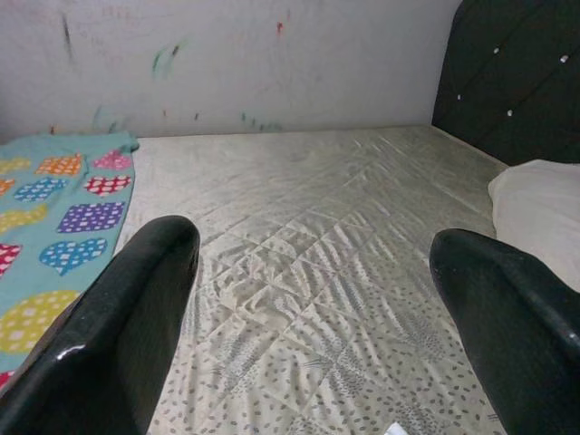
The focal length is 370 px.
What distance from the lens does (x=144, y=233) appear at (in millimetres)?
86

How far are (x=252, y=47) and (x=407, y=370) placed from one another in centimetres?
119.7

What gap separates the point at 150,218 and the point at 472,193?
34.60 inches

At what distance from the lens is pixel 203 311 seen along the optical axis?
0.622 meters

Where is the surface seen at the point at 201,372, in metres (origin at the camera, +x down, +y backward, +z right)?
(0.220, -0.521, -0.129)

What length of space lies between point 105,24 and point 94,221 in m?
0.748

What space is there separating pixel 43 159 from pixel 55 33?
42.2 centimetres

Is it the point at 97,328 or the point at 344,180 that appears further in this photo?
the point at 344,180

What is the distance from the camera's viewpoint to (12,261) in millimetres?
715

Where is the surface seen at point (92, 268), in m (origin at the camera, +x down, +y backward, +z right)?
(0.098, -0.707, -0.385)

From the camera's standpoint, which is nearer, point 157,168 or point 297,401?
point 297,401

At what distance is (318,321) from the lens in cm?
61.0

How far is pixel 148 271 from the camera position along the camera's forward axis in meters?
0.072

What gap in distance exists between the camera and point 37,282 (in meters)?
0.668

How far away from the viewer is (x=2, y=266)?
70.0cm

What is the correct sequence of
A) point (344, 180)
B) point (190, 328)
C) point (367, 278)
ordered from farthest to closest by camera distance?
1. point (344, 180)
2. point (367, 278)
3. point (190, 328)

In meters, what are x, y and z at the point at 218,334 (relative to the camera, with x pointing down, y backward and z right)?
(0.185, -0.581, -0.116)

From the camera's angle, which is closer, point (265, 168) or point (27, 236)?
point (27, 236)

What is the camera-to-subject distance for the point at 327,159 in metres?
1.237

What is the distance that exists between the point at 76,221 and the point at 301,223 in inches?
20.45

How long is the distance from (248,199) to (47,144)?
75.5 cm

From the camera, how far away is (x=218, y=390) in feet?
1.639

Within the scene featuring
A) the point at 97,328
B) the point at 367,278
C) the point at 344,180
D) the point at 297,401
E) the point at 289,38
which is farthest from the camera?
the point at 289,38
